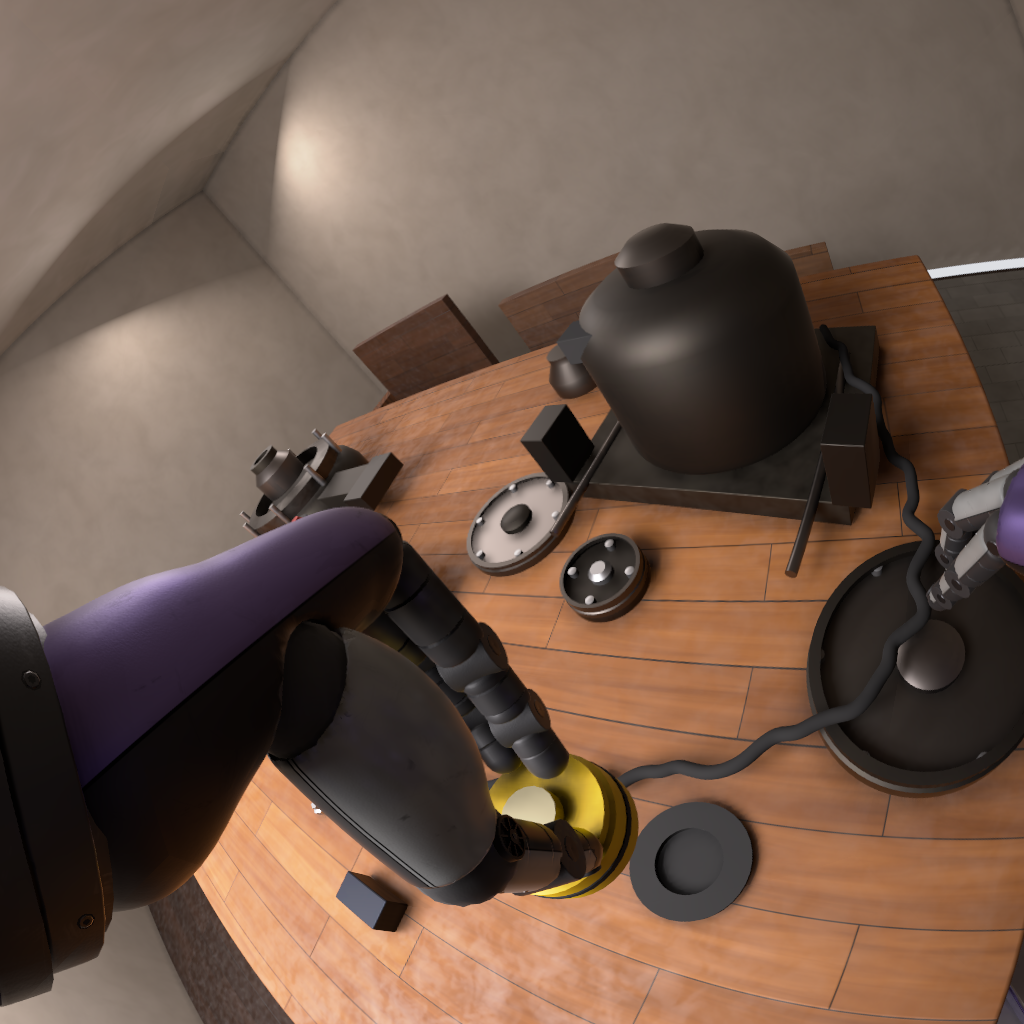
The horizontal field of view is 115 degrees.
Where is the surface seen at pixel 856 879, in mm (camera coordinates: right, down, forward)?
(360, 384, 345)

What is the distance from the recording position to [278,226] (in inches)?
128.51

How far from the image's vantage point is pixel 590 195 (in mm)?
2383

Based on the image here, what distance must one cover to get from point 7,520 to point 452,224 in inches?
137.61

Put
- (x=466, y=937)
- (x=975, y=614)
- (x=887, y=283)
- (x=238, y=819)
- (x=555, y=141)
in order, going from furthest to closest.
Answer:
(x=555, y=141)
(x=238, y=819)
(x=887, y=283)
(x=466, y=937)
(x=975, y=614)

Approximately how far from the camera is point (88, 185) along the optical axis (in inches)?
62.59

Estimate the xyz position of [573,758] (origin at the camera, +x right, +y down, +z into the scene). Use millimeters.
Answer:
(35, 142, 267)

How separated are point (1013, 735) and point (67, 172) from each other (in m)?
3.309

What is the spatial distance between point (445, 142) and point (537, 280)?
1055mm

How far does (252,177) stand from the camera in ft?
9.558

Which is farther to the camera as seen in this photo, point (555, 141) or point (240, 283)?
point (240, 283)

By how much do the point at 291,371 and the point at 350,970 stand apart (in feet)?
13.464

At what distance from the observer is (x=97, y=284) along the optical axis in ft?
8.373

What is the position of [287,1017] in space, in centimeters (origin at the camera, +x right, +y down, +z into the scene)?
(-89.6, 201.6, 115.5)

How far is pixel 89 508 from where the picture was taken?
8.461 feet

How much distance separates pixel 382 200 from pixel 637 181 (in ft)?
5.455

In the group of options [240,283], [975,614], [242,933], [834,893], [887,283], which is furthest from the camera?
[240,283]

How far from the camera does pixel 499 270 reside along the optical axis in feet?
9.923

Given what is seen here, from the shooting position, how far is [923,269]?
2.684ft

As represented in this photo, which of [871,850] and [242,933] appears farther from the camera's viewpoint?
[242,933]

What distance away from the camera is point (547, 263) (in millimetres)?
2856

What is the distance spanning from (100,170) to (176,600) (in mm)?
3094

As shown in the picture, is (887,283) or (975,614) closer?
(975,614)
